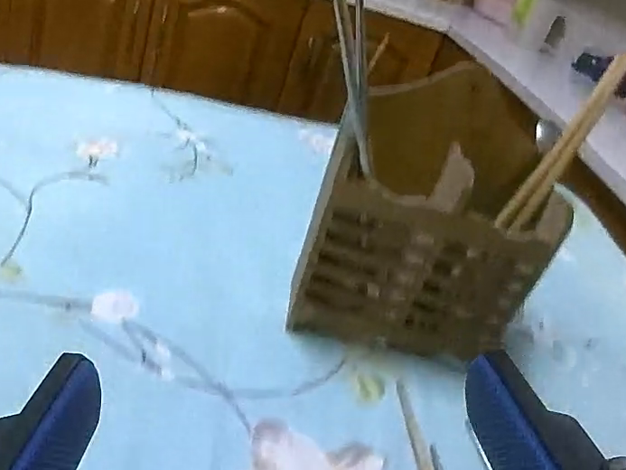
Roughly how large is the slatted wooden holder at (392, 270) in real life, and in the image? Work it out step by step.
Actual size ~ 20.0 cm
Opposite edges: (401, 349), (487, 72)
Size in pixels = sqrt((487 - 401)**2 + (349 - 72)**2) = 290 px
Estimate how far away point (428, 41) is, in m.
1.270
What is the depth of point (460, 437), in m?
0.349
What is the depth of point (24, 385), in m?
0.296
